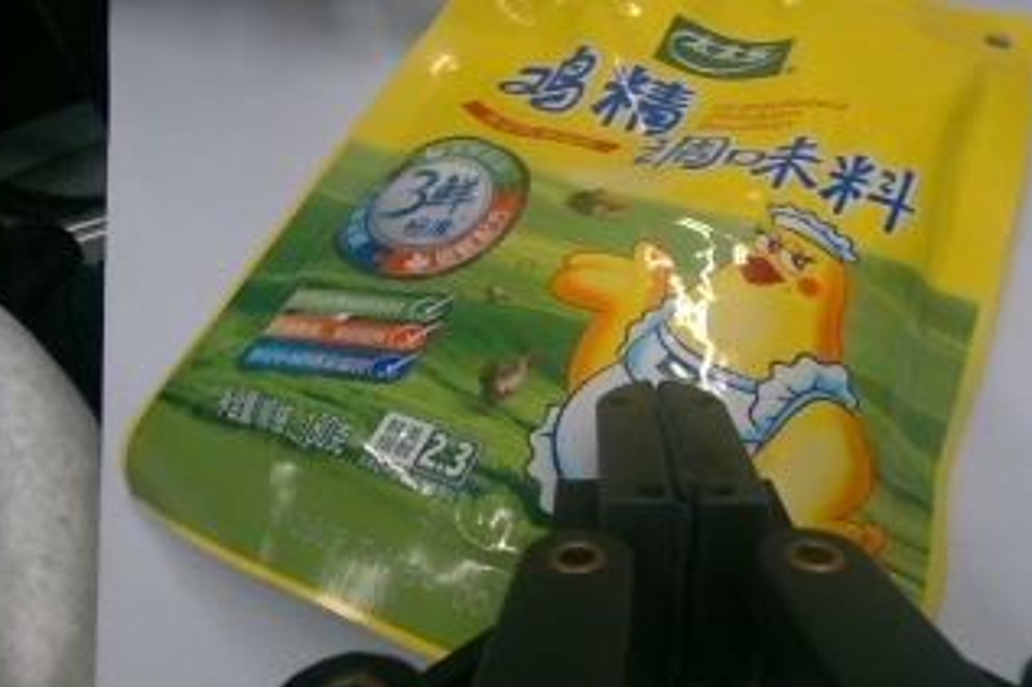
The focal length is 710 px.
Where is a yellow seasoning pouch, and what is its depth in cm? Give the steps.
Pixel: (659, 190)
Edges: (206, 327), (988, 327)
Size in pixels = 988 − 206 = 782 px
Real size ≈ 15.9 cm
Depth = focal length × real size ÷ size in pixels = 710 × 15.9 ÷ 782 = 14.4 cm
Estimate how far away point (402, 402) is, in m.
0.126
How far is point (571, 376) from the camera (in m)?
0.108
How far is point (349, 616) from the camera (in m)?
0.100
